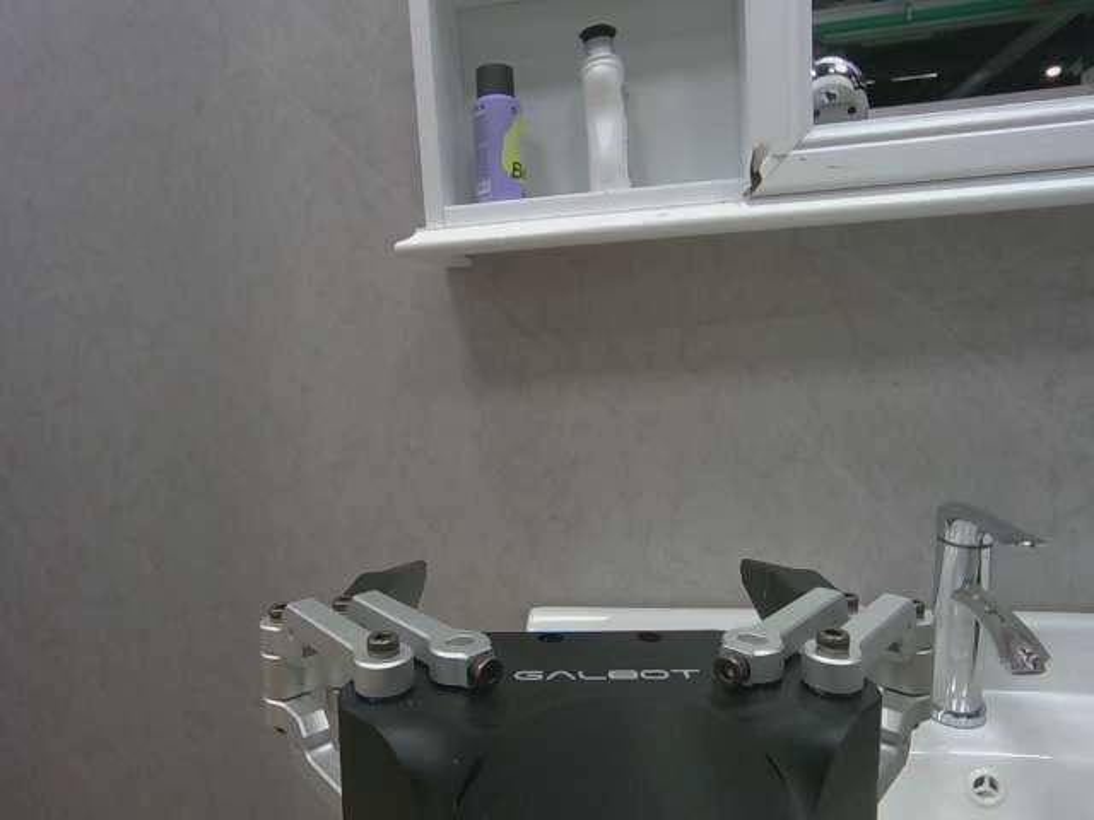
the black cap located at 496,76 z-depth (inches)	23.1
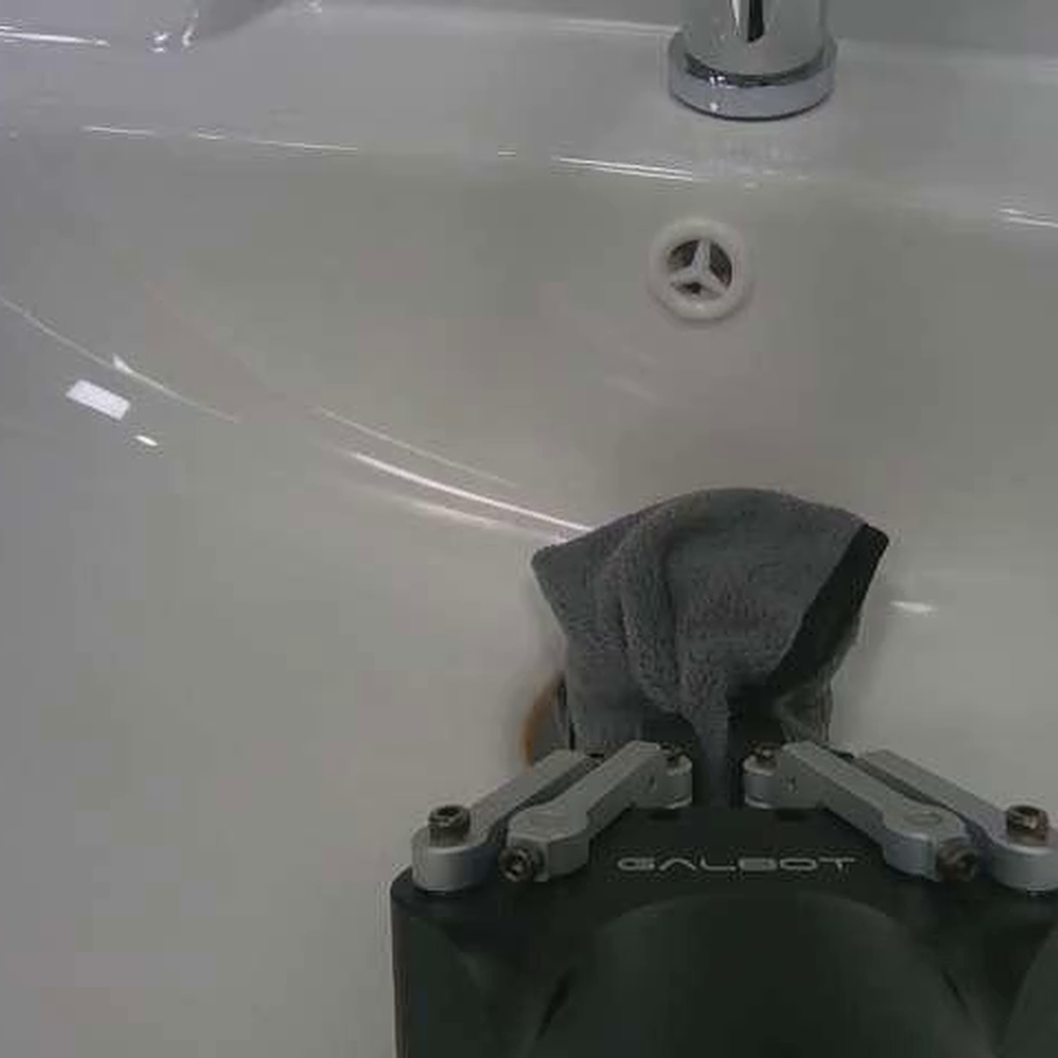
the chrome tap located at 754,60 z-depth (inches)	9.2
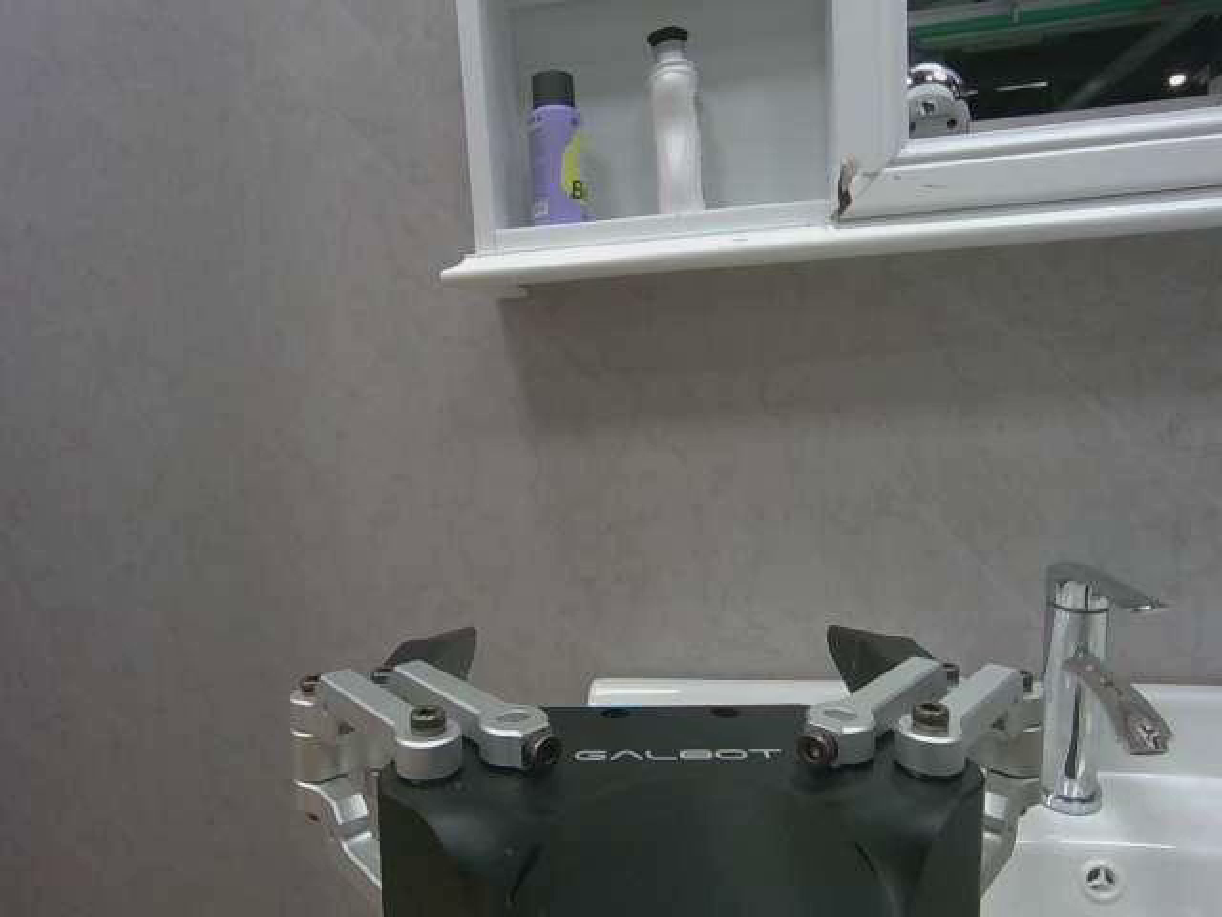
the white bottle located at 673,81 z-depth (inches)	23.0
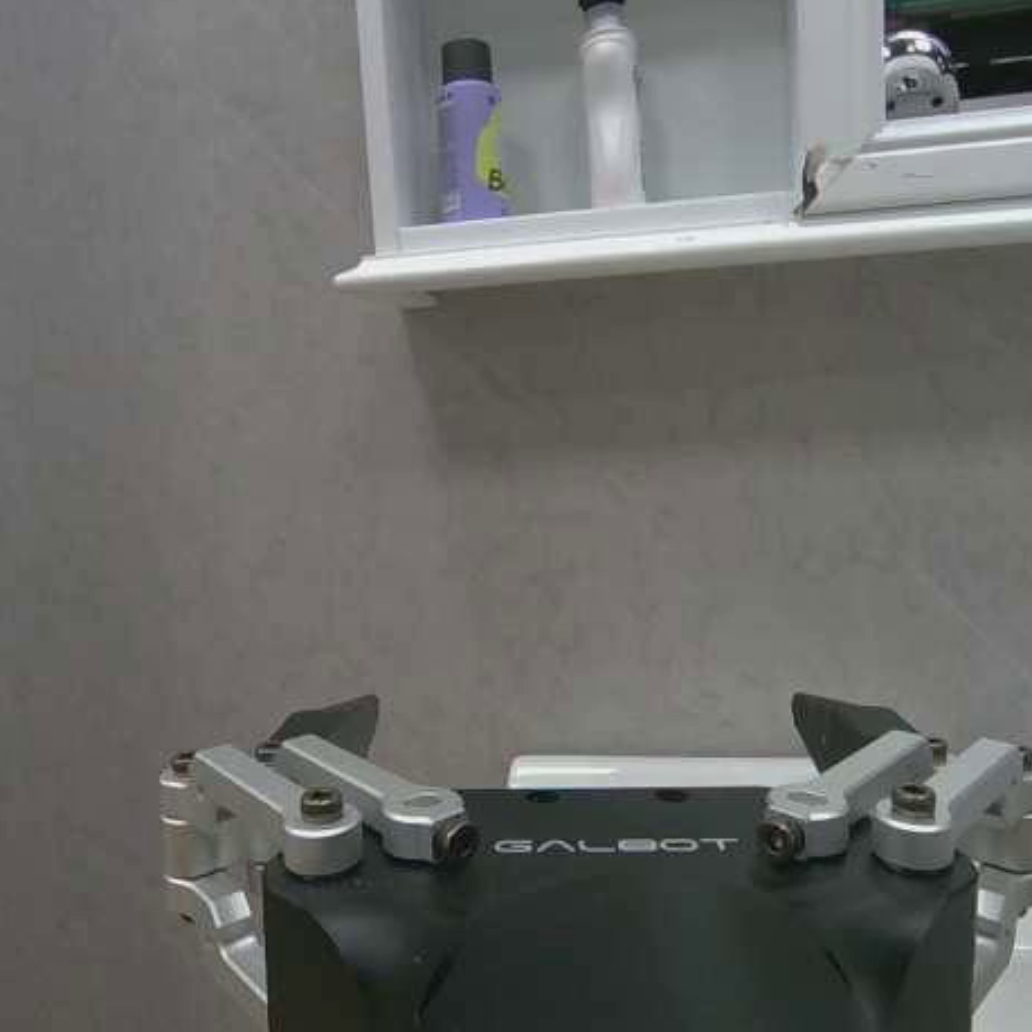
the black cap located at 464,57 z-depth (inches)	23.1
